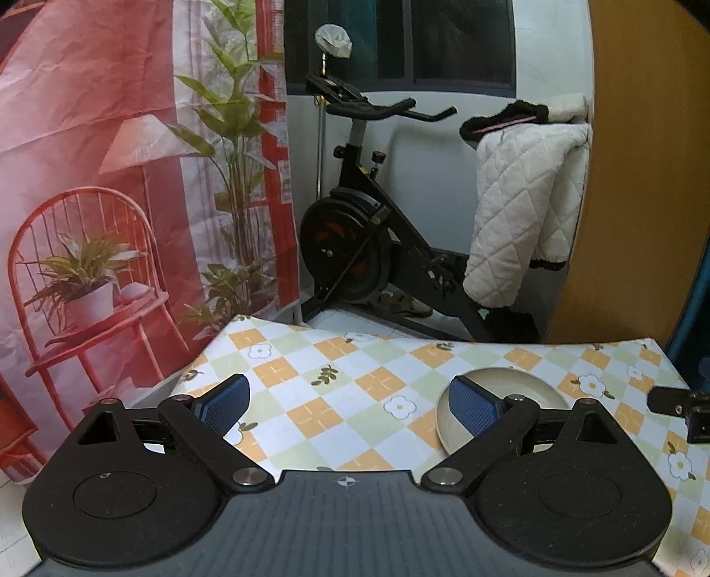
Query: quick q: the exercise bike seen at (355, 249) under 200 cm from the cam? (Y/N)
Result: Y
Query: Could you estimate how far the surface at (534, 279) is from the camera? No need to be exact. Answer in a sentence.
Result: The surface at (534, 279) is at a depth of 120 cm.
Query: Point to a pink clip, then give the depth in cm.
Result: There isn't a pink clip in this view.
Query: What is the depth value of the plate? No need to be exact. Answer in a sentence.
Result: The z-distance from the camera to the plate is 42 cm.
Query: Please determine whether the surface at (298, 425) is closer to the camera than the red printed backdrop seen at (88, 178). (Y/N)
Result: Y
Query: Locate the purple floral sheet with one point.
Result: I can't find the purple floral sheet in this picture.
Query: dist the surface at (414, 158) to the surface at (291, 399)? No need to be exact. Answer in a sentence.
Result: The surface at (414, 158) and the surface at (291, 399) sit about 120 cm from each other.
